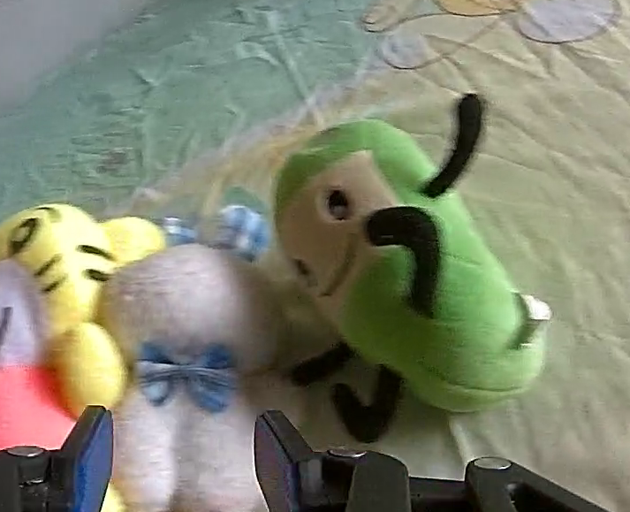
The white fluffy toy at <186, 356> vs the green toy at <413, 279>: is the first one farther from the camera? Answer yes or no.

yes

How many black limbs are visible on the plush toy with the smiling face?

Four black limbs are visible on it.

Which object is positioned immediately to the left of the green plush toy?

A grey plush toy is immediately to the left of the green plush toy.

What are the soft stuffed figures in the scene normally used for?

They are normally used for play, comfort or decoration.

